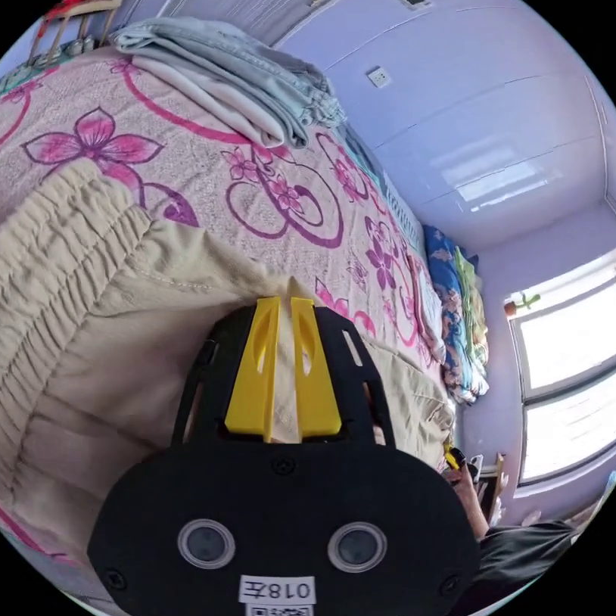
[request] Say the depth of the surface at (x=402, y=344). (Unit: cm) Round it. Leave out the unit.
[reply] 57
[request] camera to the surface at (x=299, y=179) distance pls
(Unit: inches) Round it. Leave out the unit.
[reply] 15
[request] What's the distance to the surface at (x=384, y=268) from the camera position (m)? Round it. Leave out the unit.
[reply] 0.60
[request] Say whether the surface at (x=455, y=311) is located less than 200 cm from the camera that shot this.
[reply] yes
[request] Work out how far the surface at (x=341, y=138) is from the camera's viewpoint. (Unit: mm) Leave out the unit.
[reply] 784
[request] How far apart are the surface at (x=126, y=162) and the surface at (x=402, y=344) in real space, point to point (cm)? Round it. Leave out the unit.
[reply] 68
